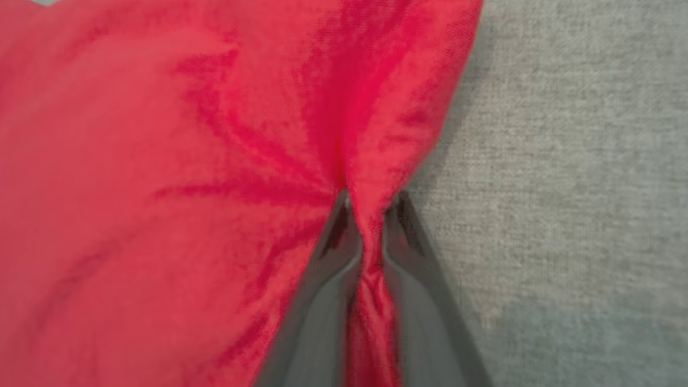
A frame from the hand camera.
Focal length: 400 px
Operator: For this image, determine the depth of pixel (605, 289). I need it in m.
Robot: ~0.081 metres
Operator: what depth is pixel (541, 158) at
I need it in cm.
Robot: ~9.0 centimetres
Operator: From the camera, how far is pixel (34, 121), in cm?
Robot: ~12.5 centimetres
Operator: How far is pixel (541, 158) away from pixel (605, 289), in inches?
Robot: ~1.2 inches
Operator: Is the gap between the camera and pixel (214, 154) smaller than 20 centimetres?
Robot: yes
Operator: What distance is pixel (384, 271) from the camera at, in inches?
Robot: ~3.0 inches
